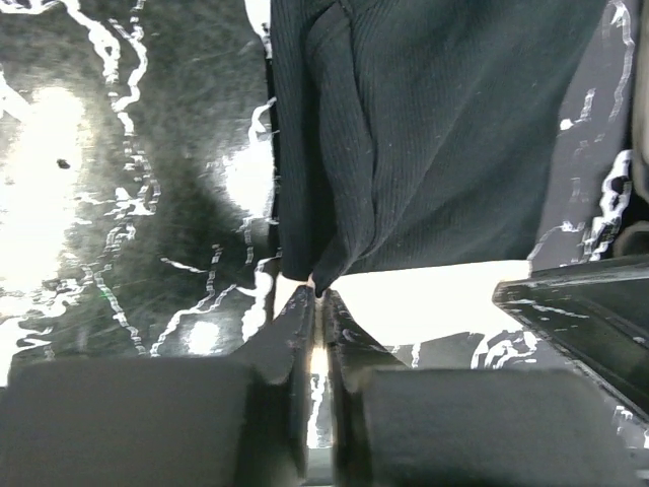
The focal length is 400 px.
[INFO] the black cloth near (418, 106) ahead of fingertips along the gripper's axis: 62 millimetres
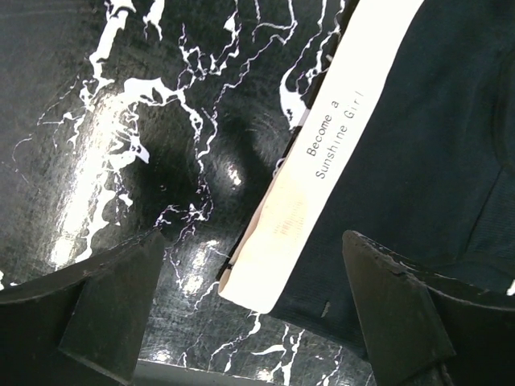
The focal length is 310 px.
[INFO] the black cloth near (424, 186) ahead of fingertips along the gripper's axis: 61 millimetres
